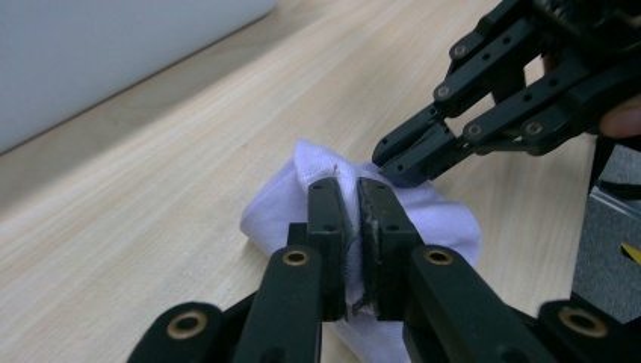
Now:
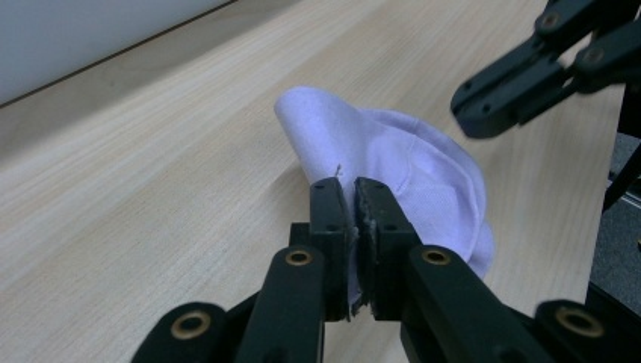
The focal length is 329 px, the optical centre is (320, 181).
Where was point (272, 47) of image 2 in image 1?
[269, 81]
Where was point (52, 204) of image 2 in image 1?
[63, 249]
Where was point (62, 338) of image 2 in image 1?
out of view
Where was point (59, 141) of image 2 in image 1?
[68, 183]
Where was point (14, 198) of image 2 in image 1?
[27, 244]
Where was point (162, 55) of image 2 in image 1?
[163, 92]
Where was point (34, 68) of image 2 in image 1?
[42, 114]
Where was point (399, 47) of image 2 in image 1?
[391, 78]
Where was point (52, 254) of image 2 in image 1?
[65, 299]
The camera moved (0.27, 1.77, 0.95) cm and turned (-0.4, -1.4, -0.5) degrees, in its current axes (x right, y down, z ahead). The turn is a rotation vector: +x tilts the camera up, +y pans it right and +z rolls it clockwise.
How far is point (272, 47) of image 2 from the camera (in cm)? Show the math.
Match in image 1: (269, 81)
Lens distortion: small
With the camera's turn undone = (269, 81) rotated by (0.4, 1.4, 0.5) degrees = (278, 78)
Parallax in y = 78 - 47 = 31 px
Pixels from centre = 78 - 181 = -103 px
Depth = (focal length * move down - pixels from centre * move ahead) / parallax = (329 * 1.77 - (-103) * 0.95) / 31 = (582.33 - (-97.85)) / 31 = 680.18 / 31 = 21.9 cm
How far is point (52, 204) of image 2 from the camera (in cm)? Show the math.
Match in image 1: (63, 249)
Lens distortion: small
With the camera's turn undone = (63, 249) rotated by (0.4, 1.4, 0.5) degrees = (75, 243)
Parallax in y = 243 - 204 = 39 px
Pixels from centre = 243 - 181 = 62 px
Depth = (focal length * move down - pixels from centre * move ahead) / parallax = (329 * 1.77 - 62 * 0.95) / 39 = (582.33 - 58.9) / 39 = 523.43 / 39 = 13.4 cm
